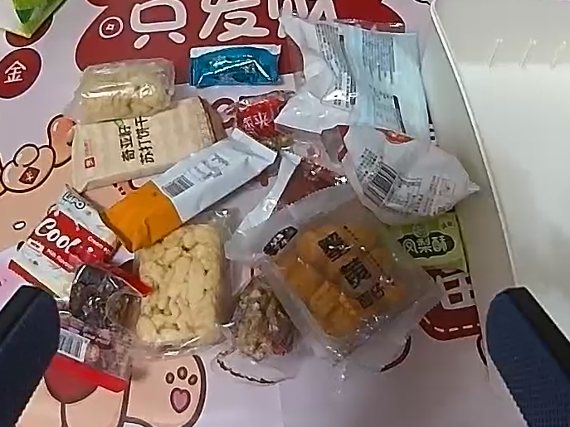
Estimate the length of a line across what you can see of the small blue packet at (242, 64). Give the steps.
Actual size ≈ 7.7 cm
Edges: (190, 67), (278, 63)
Apparent size = √((278 - 190)² + (67 - 63)²) = 88 px
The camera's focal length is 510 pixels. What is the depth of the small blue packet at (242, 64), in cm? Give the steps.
Distance = focal length · actual size / apparent size = 510 · 7.7 / 88 = 44.6 cm
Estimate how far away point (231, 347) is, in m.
0.294
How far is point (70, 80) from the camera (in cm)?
45.2
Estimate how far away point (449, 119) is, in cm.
37.1
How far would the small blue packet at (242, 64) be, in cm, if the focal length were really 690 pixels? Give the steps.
Distance = focal length · actual size / apparent size = 690 · 7.7 / 88 = 60.4 cm
